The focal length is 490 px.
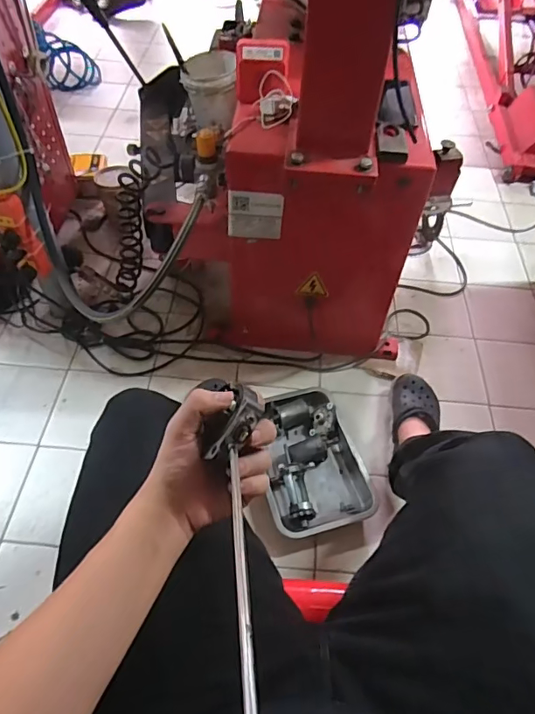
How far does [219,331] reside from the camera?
4.082ft

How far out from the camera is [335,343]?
1241mm

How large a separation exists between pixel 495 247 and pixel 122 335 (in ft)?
3.85

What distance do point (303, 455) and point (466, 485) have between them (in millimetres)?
537

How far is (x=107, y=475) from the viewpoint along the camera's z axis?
51.0 centimetres

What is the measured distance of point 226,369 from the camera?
120.9cm

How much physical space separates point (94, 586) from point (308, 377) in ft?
3.06

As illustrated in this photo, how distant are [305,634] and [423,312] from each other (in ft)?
3.56

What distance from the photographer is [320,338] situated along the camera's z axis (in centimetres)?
123.6

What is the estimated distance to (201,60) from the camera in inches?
42.03

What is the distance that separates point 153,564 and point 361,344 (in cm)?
96.4

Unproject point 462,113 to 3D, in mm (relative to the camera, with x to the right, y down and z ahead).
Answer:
(855, -1070, 2146)

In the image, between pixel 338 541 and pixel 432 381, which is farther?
pixel 432 381

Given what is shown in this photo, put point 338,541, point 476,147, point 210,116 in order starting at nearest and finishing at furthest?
1. point 338,541
2. point 210,116
3. point 476,147

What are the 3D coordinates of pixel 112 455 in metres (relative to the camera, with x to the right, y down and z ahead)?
(-0.167, 0.106, 0.527)

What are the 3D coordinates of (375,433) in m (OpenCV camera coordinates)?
(0.249, 0.177, 1.127)

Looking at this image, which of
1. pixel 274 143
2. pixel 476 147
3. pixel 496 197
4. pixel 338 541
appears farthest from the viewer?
pixel 476 147

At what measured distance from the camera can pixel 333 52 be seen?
27.73 inches

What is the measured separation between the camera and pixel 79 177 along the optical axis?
5.058 feet

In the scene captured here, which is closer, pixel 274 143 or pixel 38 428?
pixel 274 143

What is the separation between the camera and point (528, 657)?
1.205ft

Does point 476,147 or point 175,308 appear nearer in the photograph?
point 175,308

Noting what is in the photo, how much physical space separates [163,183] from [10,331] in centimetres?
57.1
